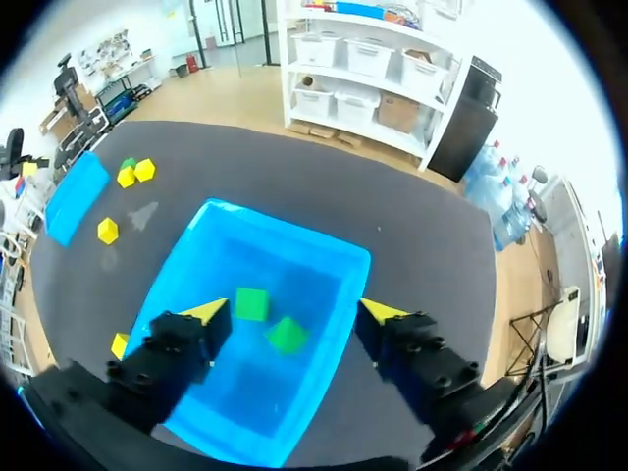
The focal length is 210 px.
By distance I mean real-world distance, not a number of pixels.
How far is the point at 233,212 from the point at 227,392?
0.195 meters

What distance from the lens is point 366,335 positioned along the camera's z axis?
8.9cm

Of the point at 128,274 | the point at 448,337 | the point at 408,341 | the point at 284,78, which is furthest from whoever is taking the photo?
the point at 284,78

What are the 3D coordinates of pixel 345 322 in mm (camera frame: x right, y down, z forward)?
(33, 70, 142)

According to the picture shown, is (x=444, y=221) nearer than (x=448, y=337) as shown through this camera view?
No

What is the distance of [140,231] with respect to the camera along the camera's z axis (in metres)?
0.267

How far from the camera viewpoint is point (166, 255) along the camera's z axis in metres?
0.247

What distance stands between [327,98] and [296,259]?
135.8 centimetres

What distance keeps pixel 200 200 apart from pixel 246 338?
212 millimetres

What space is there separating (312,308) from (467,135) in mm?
1496

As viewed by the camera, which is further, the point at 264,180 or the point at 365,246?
the point at 264,180

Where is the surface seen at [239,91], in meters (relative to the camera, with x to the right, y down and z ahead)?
(-0.732, -1.627, 1.994)

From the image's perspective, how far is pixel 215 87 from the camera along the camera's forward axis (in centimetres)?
214.1

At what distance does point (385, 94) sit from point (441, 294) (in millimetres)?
1408

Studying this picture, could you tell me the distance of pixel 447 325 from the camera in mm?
194

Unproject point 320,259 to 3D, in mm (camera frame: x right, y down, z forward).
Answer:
(18, 30, 203)

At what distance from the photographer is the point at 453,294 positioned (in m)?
0.214

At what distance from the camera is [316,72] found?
105.0 cm

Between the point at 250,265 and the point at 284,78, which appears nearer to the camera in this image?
the point at 250,265

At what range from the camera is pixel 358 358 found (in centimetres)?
18.6

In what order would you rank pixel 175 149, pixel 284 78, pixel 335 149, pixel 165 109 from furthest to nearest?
pixel 165 109 → pixel 284 78 → pixel 175 149 → pixel 335 149

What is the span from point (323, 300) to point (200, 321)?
16.2cm

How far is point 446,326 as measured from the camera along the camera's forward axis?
194 millimetres
